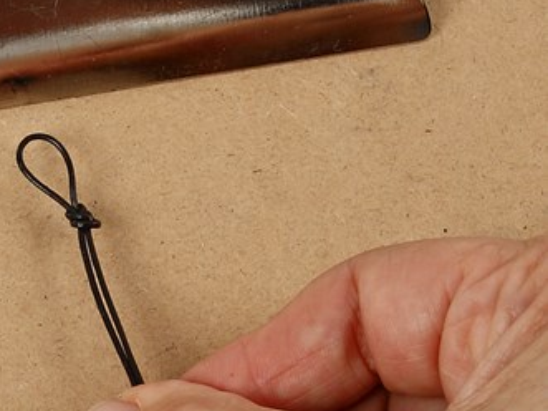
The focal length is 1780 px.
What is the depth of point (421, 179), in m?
0.342
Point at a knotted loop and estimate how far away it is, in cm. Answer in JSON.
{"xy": [72, 201], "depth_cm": 32.3}
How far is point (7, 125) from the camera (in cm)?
34.3
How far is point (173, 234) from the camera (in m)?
0.335
